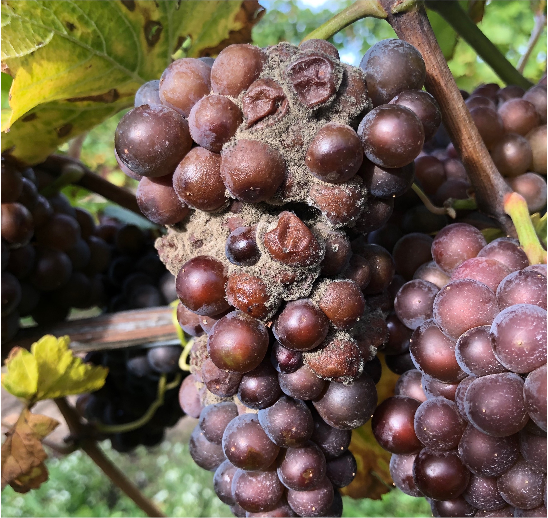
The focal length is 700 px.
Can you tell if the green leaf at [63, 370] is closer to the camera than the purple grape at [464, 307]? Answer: Nope
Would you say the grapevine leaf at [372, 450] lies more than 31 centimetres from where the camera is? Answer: Nope
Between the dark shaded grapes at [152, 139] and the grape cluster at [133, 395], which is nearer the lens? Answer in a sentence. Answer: Looking at the grape cluster at [133, 395] and the dark shaded grapes at [152, 139], the camera sits closer to the dark shaded grapes.
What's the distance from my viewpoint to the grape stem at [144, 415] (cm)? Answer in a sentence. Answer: The grape stem at [144, 415] appears at a camera distance of 27.0 centimetres.
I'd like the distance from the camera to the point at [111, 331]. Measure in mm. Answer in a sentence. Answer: Looking through the camera, the point at [111, 331] is about 237 millimetres away.
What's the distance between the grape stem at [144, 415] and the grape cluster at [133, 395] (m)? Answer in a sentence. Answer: The 3D distance between the grape stem at [144, 415] and the grape cluster at [133, 395] comes to 0.009 metres.
